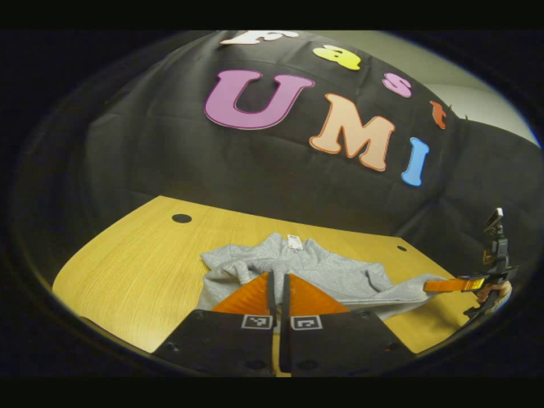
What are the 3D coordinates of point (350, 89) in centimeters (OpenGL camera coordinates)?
(30.6, 53.1, -54.4)

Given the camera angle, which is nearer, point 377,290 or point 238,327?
point 238,327

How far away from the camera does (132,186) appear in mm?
553

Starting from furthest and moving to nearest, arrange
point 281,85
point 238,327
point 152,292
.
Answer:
point 281,85 > point 152,292 > point 238,327

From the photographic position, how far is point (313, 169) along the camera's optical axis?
64.4cm

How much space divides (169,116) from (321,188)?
0.651 meters

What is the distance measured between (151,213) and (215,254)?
0.301 metres

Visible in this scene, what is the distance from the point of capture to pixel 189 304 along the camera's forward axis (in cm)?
22.5

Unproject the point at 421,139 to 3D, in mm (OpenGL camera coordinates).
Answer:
(714, 365, -596)

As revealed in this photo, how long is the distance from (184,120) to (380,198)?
0.849m

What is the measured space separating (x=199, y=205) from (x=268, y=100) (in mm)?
500

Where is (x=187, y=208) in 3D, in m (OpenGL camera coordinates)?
(-0.296, -0.015, -0.588)

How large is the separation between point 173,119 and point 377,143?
2.581 ft

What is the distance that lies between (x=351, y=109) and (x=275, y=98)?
29.4cm

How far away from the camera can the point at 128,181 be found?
0.536 metres

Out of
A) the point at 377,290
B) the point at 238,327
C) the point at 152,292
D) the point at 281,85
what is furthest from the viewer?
the point at 281,85

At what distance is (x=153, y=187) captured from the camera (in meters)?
0.592

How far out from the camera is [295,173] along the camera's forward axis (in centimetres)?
64.7

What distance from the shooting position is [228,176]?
64.3 cm

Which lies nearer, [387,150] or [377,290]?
[377,290]

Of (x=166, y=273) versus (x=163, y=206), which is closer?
(x=166, y=273)

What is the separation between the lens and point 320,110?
567 millimetres

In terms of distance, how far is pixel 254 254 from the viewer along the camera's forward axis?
40.0 centimetres
